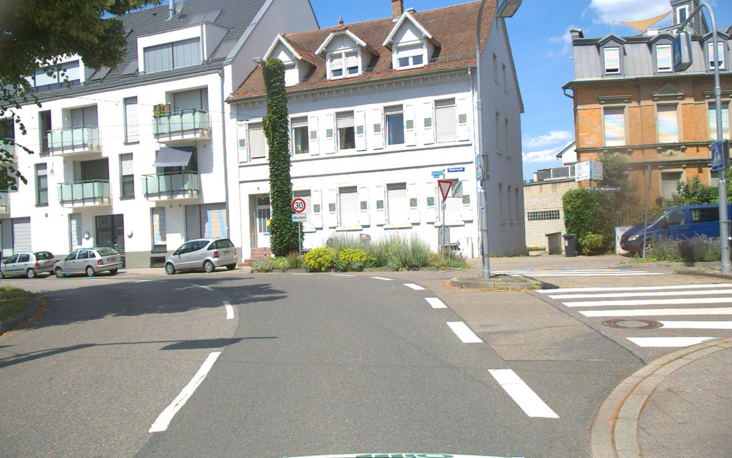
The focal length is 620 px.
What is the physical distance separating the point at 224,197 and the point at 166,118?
553cm

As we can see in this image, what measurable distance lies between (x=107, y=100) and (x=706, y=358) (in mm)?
36487

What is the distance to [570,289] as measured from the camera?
12426 mm

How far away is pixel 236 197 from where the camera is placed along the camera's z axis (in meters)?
33.0

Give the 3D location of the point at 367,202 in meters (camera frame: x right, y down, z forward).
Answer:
(-0.23, -1.07, 30.28)

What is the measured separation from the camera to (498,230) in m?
31.4

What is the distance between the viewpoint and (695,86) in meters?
30.6

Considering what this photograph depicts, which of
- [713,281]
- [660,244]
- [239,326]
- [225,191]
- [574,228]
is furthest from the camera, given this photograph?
[225,191]

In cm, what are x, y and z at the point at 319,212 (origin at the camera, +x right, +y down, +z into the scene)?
(-266, -61, 3127)

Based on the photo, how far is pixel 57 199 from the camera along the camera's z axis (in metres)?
38.0

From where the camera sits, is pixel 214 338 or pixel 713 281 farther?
pixel 713 281

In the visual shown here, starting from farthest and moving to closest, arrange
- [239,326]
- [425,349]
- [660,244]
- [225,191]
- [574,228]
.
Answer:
[225,191]
[574,228]
[660,244]
[239,326]
[425,349]

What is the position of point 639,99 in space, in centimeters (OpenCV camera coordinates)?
(1323, -594, 3046)

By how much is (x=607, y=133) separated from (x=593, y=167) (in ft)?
14.3

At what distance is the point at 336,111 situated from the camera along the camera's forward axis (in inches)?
1219

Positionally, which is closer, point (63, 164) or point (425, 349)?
point (425, 349)

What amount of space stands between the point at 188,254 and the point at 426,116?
43.1 feet

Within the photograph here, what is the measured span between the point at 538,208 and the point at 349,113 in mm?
26557

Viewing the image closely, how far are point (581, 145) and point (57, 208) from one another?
101ft

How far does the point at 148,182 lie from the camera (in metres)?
33.8

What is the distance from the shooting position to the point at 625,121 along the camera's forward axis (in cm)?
3049

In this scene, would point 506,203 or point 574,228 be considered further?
point 506,203

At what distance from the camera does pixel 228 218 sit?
33.1 meters
